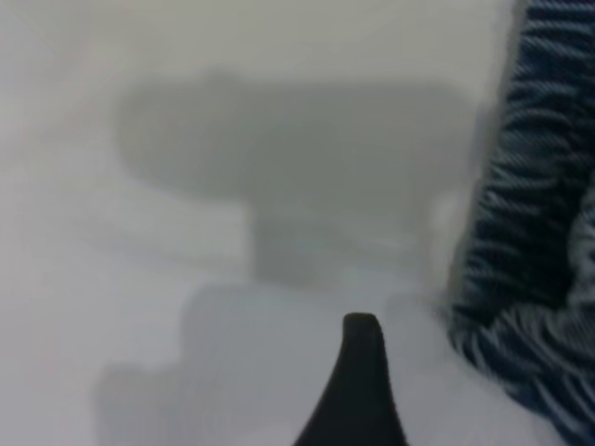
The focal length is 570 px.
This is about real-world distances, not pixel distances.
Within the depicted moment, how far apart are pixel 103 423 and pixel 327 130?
0.314 ft

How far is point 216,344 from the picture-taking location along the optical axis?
0.489 feet

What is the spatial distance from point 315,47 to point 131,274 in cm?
7.5

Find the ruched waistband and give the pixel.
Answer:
(530,186)

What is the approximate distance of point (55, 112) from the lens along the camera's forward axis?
0.464ft

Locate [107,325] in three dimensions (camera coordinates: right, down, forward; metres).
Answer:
(-0.050, 0.024, 0.146)

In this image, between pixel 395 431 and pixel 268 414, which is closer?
pixel 395 431

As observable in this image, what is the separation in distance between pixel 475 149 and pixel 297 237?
2.11 inches

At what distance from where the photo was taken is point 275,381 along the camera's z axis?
150 mm

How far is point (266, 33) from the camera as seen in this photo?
14.5 centimetres

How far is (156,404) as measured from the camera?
0.15m

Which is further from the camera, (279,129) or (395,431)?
(279,129)

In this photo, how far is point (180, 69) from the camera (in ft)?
0.47

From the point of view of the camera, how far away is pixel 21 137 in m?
0.14

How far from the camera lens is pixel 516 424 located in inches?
6.47

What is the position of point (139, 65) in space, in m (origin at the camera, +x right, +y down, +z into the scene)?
(-0.041, -0.041, 0.143)

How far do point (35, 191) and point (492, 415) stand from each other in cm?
13.6
